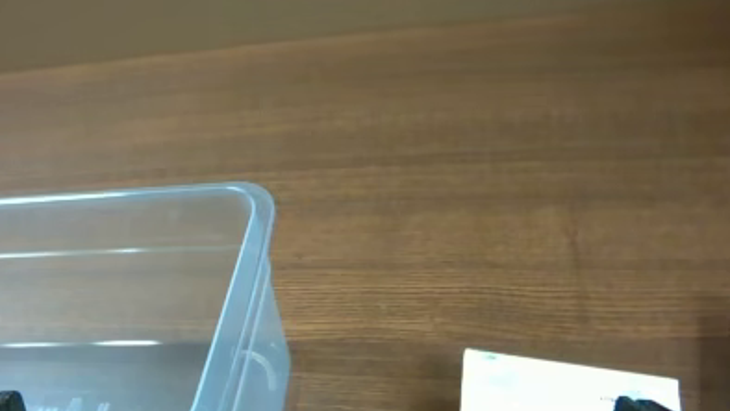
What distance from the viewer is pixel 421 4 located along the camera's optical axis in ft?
1.945

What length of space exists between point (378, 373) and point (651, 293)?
14.4 centimetres

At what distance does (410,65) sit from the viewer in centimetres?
54.0

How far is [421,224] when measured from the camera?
373 mm

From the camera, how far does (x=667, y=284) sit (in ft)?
1.031

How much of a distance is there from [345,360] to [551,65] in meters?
0.327

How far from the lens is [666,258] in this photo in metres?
0.328

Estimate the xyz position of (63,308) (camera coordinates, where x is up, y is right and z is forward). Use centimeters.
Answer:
(-5.5, -16.0, 31.1)

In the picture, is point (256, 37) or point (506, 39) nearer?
point (506, 39)

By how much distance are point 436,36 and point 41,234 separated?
41.3 centimetres

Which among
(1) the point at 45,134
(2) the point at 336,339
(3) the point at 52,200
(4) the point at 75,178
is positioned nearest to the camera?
(3) the point at 52,200

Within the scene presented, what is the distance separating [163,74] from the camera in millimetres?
598

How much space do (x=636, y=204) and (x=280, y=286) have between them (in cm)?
21.5

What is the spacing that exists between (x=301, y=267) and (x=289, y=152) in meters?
0.127

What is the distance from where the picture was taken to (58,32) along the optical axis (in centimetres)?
63.7

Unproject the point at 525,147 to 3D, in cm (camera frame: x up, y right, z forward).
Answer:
(4.1, 11.1, 42.3)

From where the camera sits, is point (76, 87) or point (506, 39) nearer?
point (506, 39)

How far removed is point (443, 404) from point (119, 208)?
17.2 cm

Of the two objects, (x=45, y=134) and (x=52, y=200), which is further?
(x=45, y=134)

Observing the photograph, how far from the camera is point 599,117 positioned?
438 mm

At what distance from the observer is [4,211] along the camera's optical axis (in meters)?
0.270

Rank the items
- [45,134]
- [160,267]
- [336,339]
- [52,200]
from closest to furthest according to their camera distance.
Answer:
[52,200]
[160,267]
[336,339]
[45,134]

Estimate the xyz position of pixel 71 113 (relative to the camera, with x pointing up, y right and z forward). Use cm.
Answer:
(8.8, -28.2, 56.1)
